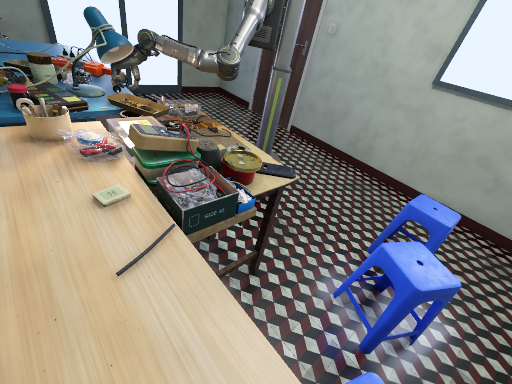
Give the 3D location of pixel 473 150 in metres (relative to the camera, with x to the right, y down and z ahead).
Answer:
(1.823, -0.348, 2.010)

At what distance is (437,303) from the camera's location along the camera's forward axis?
1071 mm

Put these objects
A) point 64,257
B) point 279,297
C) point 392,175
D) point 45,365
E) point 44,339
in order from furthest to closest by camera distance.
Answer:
point 392,175 > point 279,297 > point 64,257 > point 44,339 > point 45,365

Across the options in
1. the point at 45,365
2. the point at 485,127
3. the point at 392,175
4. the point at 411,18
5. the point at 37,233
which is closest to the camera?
the point at 45,365

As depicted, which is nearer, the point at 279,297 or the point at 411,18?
the point at 279,297

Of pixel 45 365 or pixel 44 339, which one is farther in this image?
pixel 44 339

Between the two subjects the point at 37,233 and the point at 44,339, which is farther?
the point at 37,233

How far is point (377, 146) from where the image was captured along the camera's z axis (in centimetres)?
256.3

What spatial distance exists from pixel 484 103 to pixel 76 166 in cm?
267.7

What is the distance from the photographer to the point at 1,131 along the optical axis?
72.5cm

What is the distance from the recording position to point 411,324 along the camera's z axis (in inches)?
50.43

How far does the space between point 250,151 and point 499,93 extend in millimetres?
2106

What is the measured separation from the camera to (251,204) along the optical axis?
0.75m

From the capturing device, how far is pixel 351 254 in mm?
1622

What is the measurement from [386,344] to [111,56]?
1.76 m

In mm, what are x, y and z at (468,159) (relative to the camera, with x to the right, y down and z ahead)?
(1816, -278, 2049)

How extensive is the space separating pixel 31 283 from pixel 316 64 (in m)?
3.12

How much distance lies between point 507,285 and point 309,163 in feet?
5.91

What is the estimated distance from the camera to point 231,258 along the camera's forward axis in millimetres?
1401

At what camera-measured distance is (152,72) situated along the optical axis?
3399 millimetres

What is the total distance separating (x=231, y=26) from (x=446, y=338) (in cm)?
429.0

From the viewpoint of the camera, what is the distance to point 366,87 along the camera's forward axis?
97.92 inches

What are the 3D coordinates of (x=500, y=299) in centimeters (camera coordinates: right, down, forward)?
(158.5, 69.7, 155.4)
